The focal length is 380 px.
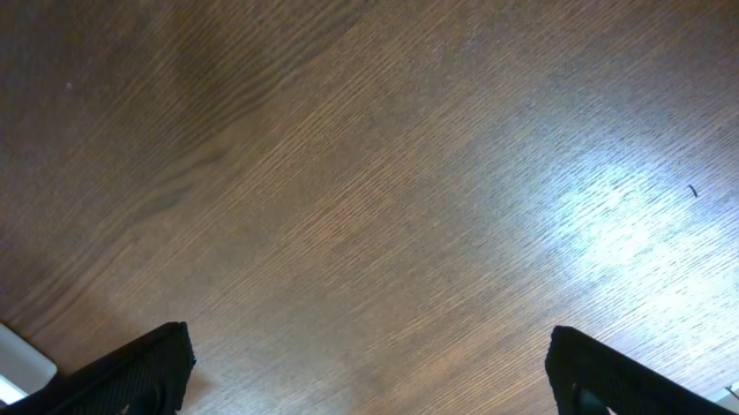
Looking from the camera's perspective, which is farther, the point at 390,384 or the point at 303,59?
the point at 390,384

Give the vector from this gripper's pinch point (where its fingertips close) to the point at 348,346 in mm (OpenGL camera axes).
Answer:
(-14, -76, -199)

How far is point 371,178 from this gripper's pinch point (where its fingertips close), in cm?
16.6

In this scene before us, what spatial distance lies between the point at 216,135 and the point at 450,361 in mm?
241

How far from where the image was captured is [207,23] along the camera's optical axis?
22.8 centimetres

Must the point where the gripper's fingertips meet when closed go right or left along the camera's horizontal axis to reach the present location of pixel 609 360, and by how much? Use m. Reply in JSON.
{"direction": "right", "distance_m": 0.048}

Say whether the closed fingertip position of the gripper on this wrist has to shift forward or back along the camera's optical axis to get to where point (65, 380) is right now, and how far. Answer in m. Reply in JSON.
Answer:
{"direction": "back", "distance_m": 0.032}

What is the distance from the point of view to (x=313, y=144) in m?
0.247

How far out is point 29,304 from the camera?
11.79 inches

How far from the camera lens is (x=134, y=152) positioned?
0.838 ft

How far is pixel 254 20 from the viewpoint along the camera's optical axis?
0.740 feet

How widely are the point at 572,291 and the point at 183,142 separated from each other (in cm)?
29.2

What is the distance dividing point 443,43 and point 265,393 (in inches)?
11.87

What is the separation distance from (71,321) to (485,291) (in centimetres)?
33.0

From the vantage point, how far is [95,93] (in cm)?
24.5

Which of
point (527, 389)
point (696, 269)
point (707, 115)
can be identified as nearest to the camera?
point (707, 115)

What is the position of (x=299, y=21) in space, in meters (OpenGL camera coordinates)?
(-0.040, 0.111, -0.224)

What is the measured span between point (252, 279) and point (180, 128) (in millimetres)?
118

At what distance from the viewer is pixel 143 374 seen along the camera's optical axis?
76 millimetres

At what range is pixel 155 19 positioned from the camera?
0.228m

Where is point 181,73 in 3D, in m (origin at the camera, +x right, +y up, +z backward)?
(-0.118, 0.085, -0.238)

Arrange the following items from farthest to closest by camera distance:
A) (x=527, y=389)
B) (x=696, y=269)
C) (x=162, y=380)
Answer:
(x=527, y=389) → (x=696, y=269) → (x=162, y=380)

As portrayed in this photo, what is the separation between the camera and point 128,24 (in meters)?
0.230

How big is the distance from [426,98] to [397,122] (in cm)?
2.3

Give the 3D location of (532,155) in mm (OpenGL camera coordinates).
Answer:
(108, 33, -241)

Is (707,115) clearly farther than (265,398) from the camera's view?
No

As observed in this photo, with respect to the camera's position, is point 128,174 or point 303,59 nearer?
point 303,59
